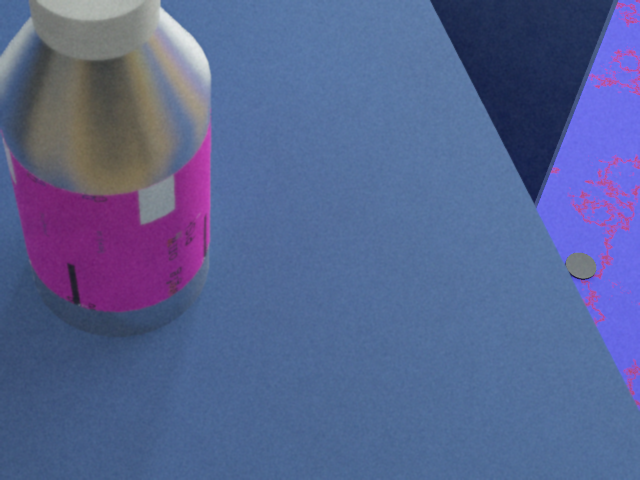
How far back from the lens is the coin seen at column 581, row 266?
Roughly 36.3 inches.
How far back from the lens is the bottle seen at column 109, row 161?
Roughly 11.5 inches.
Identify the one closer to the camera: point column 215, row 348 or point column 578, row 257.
Point column 215, row 348.
